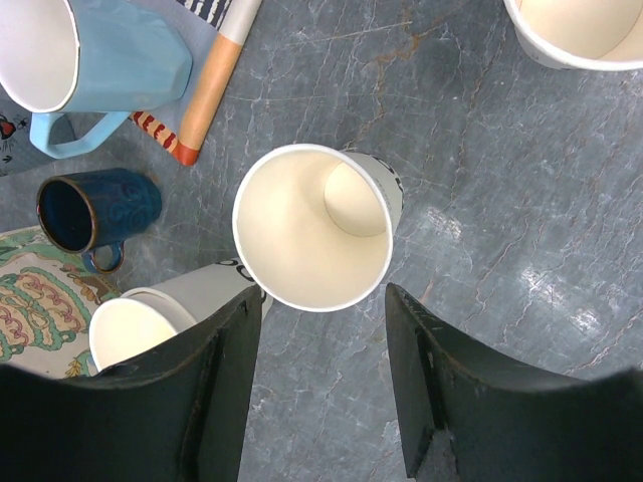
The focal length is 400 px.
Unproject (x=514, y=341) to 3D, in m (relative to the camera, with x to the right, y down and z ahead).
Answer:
(0.139, 0.074, 0.291)

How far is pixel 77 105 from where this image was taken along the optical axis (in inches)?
9.48

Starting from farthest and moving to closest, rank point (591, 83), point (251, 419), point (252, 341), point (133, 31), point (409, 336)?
point (251, 419)
point (133, 31)
point (591, 83)
point (252, 341)
point (409, 336)

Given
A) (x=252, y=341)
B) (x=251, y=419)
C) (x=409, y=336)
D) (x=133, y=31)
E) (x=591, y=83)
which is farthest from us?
(x=251, y=419)

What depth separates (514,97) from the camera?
0.813ft

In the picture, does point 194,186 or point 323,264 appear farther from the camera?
point 194,186

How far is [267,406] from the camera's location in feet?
1.309

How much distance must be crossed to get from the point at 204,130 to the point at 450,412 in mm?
312

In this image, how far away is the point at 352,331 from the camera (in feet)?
1.110

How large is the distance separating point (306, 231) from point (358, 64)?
123 millimetres

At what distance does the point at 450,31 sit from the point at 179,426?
0.269m

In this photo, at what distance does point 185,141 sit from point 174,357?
0.284 m

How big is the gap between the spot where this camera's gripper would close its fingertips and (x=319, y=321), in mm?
205

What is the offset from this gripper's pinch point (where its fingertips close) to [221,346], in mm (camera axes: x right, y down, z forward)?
(-23, 6, -57)

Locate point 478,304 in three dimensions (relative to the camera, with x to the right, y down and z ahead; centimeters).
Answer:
(11.3, 4.6, 29.3)

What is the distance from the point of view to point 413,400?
0.099 m

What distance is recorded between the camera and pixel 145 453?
0.194ft

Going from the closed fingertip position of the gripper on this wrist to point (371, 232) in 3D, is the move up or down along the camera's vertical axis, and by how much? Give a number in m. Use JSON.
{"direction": "up", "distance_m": 0.026}

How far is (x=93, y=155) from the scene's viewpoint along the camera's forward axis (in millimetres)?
389

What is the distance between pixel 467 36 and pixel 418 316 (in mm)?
216

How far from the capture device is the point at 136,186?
1.124 ft

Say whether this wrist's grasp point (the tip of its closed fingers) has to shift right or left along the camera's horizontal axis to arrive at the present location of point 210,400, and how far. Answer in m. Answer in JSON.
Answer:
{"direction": "left", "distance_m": 0.023}

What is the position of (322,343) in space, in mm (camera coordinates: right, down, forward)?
(-5, 91, 353)

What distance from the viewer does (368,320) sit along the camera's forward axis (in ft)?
1.083

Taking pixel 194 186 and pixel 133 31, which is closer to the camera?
pixel 133 31

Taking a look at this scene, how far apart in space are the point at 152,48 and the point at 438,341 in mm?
279

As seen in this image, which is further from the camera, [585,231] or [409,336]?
[585,231]
